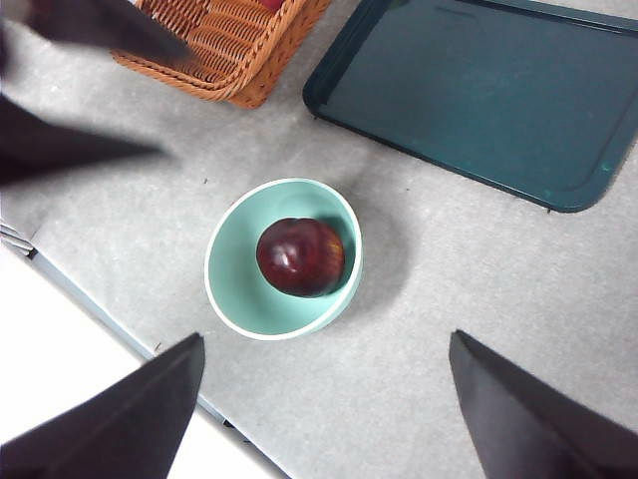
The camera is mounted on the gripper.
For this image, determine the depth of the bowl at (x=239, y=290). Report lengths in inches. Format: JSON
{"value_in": 13.2}
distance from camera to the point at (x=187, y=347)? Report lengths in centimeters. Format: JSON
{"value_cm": 11.1}
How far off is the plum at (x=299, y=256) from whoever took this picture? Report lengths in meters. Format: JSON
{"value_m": 0.306}
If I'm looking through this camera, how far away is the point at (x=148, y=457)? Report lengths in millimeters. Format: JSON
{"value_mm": 92}
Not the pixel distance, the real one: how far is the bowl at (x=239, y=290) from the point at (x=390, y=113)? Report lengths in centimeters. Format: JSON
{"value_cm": 19.7}
